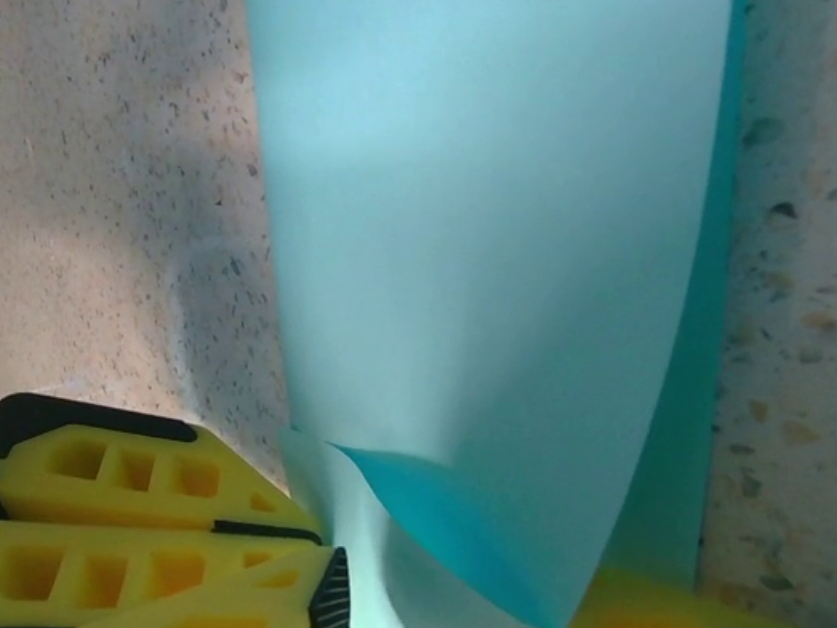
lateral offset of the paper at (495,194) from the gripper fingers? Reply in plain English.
9 mm to the right to line up with the paper at (495,194).
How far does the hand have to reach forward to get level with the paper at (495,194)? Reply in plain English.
It's 19 mm.
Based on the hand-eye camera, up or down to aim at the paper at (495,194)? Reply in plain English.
Shift up.
